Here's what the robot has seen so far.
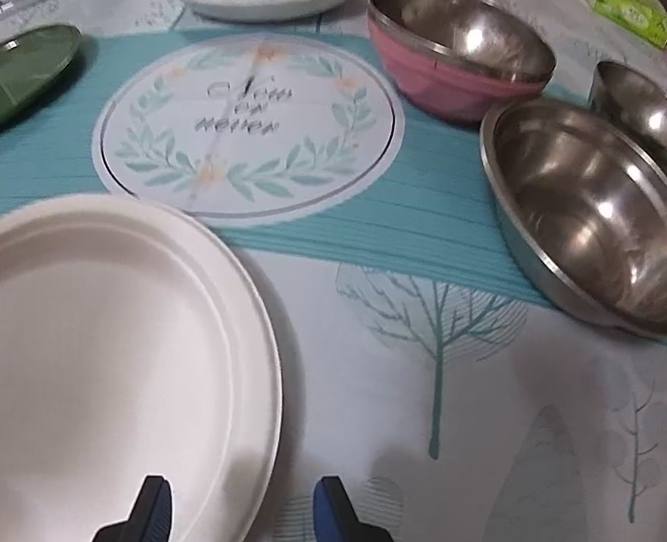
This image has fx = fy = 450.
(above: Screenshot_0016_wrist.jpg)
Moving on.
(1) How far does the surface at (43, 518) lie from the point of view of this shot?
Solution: 14.1 cm from the camera.
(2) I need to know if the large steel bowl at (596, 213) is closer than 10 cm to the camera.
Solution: No.
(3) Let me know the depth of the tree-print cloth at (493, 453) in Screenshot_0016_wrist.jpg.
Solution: That's 17.6 cm.
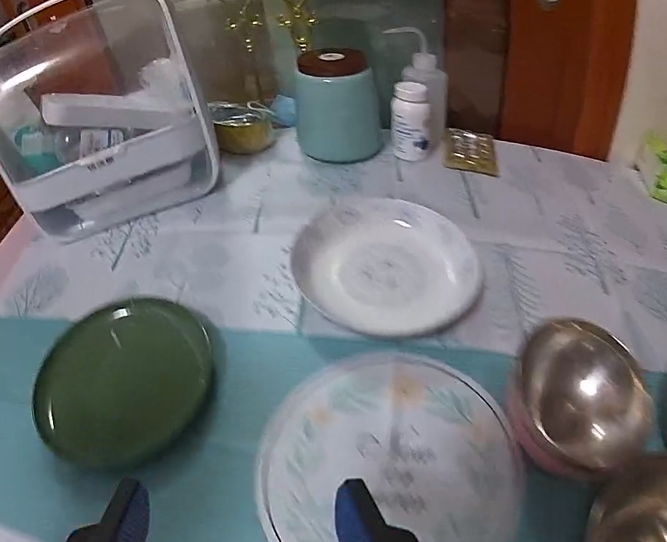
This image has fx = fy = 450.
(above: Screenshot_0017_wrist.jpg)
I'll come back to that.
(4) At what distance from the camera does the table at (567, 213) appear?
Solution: 50.9 cm or so.
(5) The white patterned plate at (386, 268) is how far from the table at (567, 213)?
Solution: Looks like 27.0 cm.
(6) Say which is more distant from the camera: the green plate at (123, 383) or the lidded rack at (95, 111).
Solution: The lidded rack, by depth.
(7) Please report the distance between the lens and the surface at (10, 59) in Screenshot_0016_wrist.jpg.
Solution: Depth: 32.3 cm.
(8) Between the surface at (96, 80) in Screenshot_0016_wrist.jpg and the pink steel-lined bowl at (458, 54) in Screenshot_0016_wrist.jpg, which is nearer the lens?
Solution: Looks like the pink steel-lined bowl at (458, 54) in Screenshot_0016_wrist.jpg.
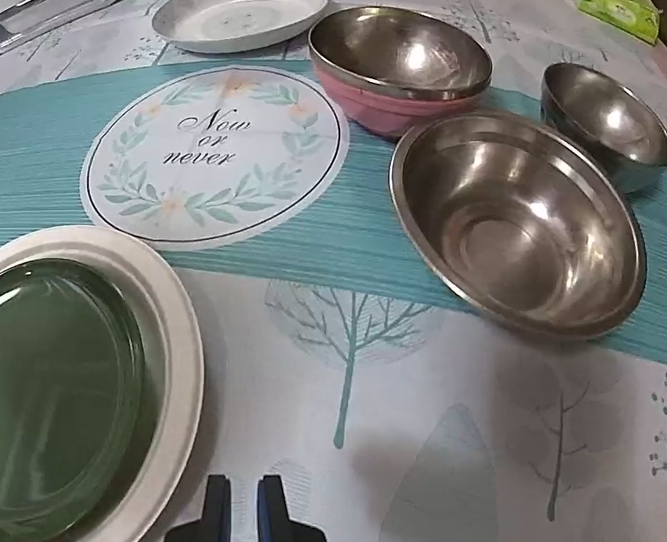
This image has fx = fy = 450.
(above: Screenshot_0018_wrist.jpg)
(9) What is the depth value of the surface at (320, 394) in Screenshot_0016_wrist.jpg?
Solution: The surface at (320, 394) in Screenshot_0016_wrist.jpg sits about 18.4 cm away.
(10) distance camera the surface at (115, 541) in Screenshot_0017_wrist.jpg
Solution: Close to 6.8 cm.
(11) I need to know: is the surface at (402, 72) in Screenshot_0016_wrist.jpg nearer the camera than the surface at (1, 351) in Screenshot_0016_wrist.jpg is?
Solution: No.
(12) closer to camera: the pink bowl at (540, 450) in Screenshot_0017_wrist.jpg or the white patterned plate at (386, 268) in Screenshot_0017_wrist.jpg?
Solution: The pink bowl is nearer the lens.
